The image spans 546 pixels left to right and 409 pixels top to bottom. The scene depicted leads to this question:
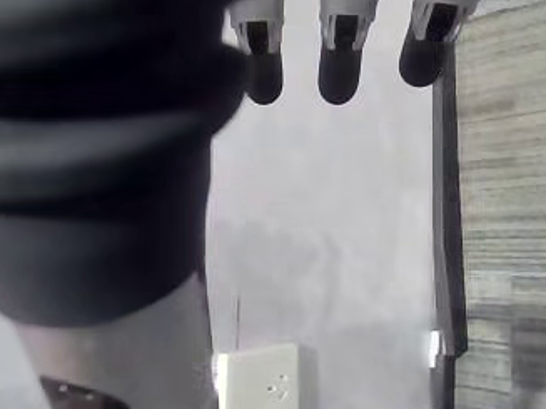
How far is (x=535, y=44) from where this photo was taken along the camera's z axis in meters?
0.67

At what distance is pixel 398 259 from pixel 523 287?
6.26 inches

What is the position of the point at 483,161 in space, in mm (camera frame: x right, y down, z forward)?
(283, -58, 688)

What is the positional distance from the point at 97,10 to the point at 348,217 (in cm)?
51.8

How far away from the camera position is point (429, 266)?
71.7cm

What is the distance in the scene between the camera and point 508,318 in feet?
2.12

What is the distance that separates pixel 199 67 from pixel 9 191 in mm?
23

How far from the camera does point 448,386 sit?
679 mm

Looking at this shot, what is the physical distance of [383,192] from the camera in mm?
627

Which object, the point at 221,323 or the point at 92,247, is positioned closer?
the point at 92,247

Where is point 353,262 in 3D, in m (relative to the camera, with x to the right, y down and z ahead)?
(0.087, 0.063, 0.545)

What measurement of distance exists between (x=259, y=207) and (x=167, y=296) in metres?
0.35

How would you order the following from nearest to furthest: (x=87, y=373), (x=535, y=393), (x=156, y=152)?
(x=156, y=152)
(x=87, y=373)
(x=535, y=393)

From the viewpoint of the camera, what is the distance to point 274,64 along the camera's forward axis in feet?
0.49

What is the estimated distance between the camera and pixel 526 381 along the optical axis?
0.62 meters

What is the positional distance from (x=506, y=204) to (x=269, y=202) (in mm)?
382

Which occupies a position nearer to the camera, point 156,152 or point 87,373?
point 156,152

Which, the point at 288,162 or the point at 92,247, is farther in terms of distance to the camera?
the point at 288,162

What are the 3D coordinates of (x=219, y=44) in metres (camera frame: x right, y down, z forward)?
(-0.006, -0.017, 0.053)

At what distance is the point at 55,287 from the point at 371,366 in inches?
21.16

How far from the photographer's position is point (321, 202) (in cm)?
50.5

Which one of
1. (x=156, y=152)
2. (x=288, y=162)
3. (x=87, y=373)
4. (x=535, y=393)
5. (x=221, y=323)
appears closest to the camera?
(x=156, y=152)

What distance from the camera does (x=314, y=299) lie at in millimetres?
478
